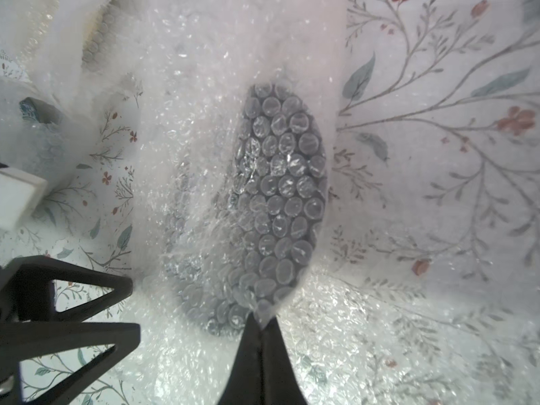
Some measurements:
<question>What's the depth to the surface at (114,112)?
A: 0.244 meters B: 0.468 meters C: 0.898 meters D: 0.127 meters</question>
<answer>A</answer>
<question>Depth to the surface at (129,78), please.
A: 0.453 meters B: 0.238 meters</question>
<answer>B</answer>
<question>Does the gap between the lens and the surface at (325,217) exceed 0.11 meters?
A: No B: Yes</question>
<answer>B</answer>
<question>Depth of the surface at (422,215) from the viewer?
A: 1.581 meters B: 0.327 meters C: 0.719 meters D: 0.149 meters</question>
<answer>D</answer>
